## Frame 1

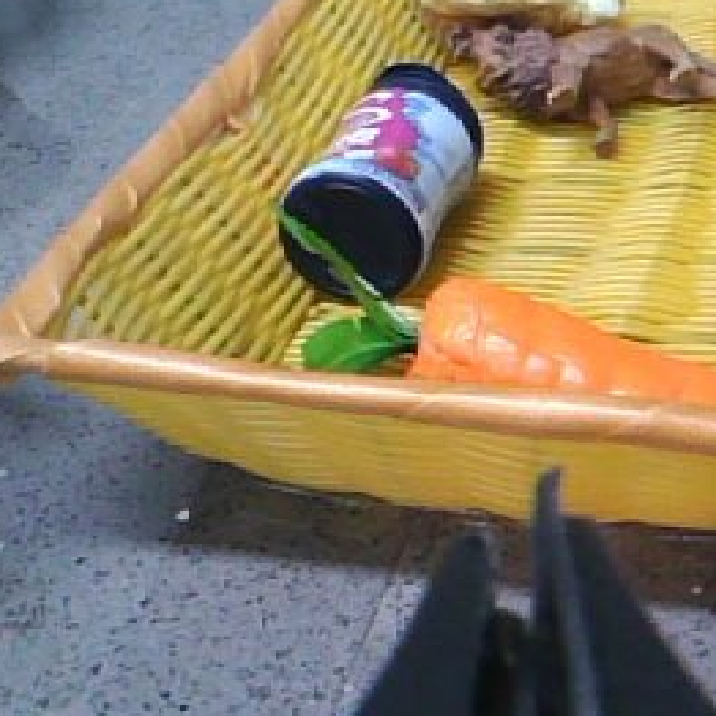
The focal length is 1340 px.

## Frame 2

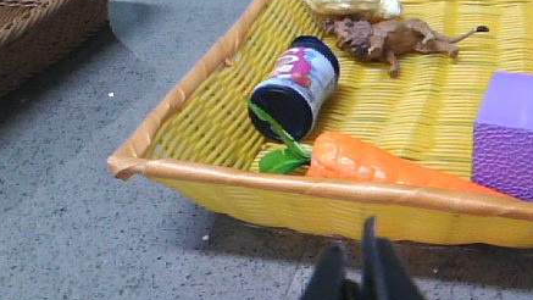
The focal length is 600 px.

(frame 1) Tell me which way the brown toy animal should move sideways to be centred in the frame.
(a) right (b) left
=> (b) left
